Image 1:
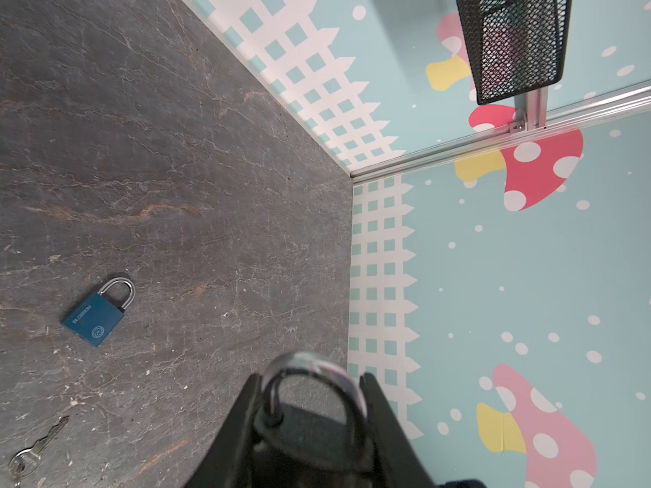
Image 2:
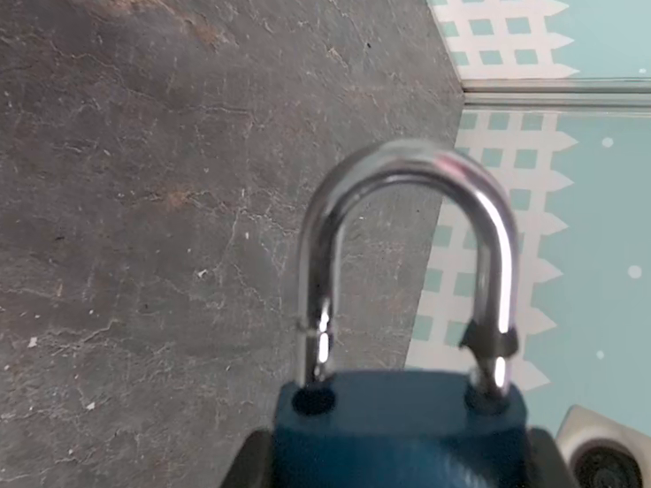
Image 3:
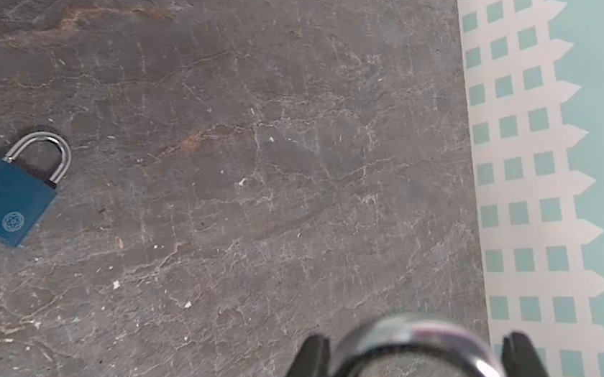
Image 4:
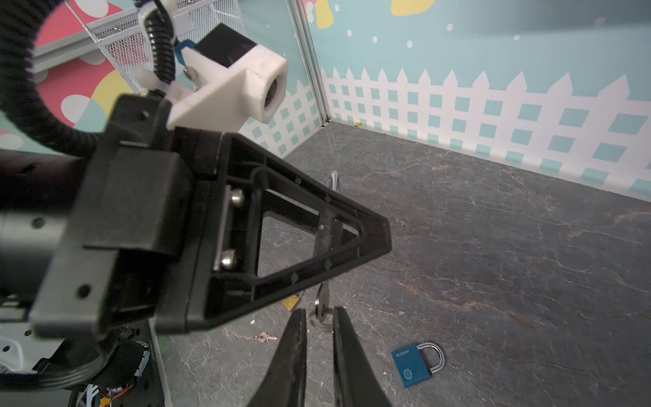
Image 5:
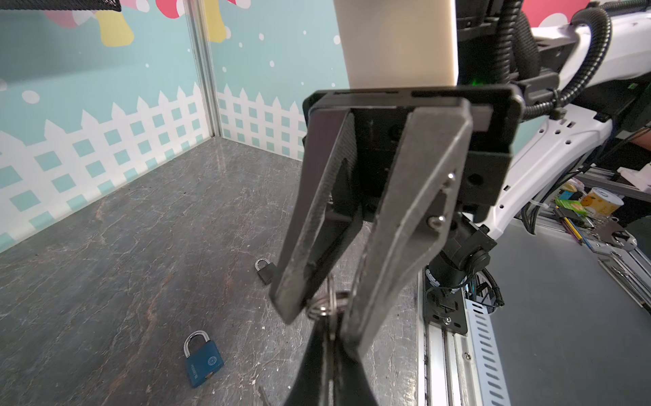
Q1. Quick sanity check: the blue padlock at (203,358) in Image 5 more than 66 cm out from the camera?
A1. nope

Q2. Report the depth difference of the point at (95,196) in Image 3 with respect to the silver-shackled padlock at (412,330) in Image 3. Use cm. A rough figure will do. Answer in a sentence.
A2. That's about 28 cm.

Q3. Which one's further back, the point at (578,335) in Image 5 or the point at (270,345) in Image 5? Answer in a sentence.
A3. I'd go with the point at (578,335) in Image 5.

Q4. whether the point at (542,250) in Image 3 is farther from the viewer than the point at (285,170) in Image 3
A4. yep

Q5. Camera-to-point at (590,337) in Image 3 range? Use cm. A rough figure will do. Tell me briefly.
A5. Depth: 58 cm.

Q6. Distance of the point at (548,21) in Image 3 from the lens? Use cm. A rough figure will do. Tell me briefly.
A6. Close to 63 cm.

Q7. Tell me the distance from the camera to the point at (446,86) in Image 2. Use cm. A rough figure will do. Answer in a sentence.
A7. The depth is 76 cm.

